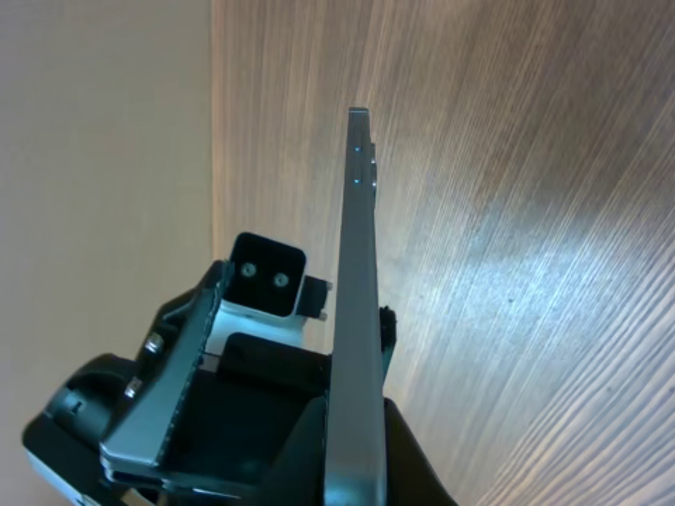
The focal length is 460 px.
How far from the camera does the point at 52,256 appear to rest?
0.541m

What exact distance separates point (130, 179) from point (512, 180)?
1.468ft

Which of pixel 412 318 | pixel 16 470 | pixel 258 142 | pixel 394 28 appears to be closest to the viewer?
pixel 394 28

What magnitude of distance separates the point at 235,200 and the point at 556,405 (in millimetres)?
463

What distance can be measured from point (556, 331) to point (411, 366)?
0.588 ft

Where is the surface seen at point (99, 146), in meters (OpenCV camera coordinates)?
(-0.266, -0.119, 0.518)

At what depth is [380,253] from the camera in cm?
47.9

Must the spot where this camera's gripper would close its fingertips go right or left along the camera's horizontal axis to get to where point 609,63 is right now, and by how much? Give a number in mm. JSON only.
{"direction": "right", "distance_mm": 170}

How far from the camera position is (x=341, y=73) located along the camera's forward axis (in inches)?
17.04

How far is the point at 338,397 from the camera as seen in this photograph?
7.6 centimetres

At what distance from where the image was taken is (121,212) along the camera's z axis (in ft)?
1.905

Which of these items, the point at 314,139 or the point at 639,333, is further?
the point at 314,139

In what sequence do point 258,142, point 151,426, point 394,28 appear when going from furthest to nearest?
point 258,142
point 394,28
point 151,426

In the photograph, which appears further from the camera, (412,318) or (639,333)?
(412,318)

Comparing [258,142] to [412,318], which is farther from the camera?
[258,142]

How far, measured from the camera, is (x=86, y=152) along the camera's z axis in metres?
0.510

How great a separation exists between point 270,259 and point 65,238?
1.330 feet

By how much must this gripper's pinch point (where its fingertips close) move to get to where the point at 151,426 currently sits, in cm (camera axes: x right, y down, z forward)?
(-6.9, 2.7, 6.9)

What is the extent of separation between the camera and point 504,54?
1.062ft

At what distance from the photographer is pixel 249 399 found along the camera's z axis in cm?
20.0

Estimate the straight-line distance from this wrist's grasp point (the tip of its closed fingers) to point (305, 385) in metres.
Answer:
0.122

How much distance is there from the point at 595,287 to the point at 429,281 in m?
0.152

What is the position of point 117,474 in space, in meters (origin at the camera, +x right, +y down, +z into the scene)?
(-0.088, 0.089, 0.184)

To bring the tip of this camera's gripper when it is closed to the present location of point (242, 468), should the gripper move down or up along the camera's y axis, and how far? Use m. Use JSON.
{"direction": "down", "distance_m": 0.051}

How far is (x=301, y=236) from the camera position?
563 millimetres

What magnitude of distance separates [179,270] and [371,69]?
17.40 inches

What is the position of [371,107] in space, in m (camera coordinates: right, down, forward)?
(0.033, -0.135, 0.422)
